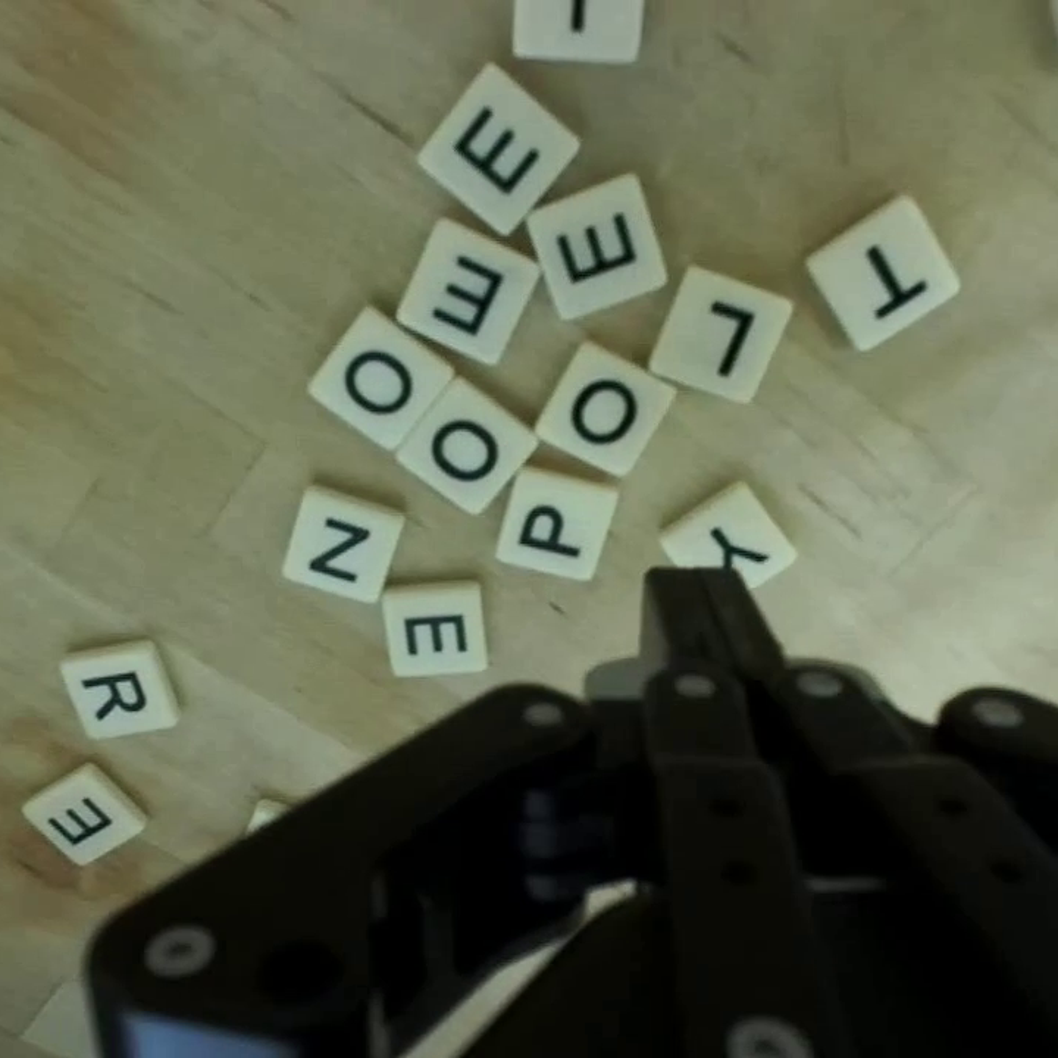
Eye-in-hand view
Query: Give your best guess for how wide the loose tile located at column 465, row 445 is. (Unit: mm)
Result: ~18mm.
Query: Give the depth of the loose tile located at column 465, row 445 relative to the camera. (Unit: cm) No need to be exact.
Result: ~19cm.
